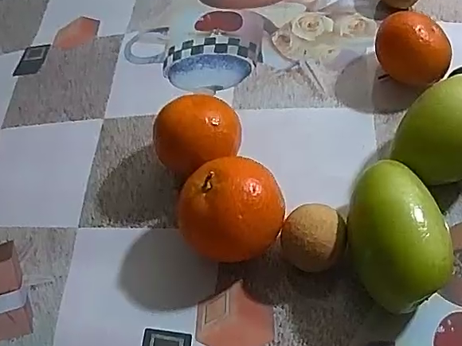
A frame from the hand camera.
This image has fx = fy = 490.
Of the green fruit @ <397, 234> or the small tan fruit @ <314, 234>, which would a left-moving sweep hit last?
the small tan fruit
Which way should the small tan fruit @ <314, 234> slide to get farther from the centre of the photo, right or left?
right
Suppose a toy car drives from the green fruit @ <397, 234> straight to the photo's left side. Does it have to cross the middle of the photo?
yes
